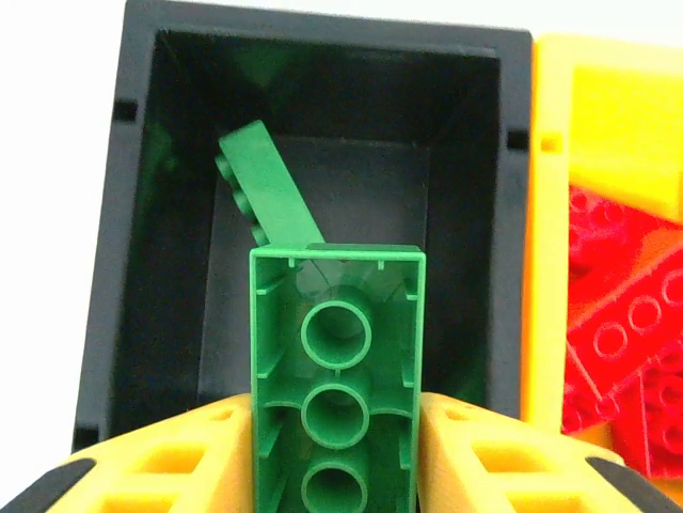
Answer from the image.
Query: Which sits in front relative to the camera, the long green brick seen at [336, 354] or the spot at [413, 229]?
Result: long green brick seen at [336, 354]
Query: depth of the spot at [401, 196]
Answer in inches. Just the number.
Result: 7.6
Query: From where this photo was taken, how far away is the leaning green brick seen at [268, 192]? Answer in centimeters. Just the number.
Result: 16.0
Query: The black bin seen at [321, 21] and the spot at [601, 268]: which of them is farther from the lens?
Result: spot at [601, 268]
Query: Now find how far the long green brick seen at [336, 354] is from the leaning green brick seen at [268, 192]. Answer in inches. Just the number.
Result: 3.6
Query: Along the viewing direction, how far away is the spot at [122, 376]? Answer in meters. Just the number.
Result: 0.117
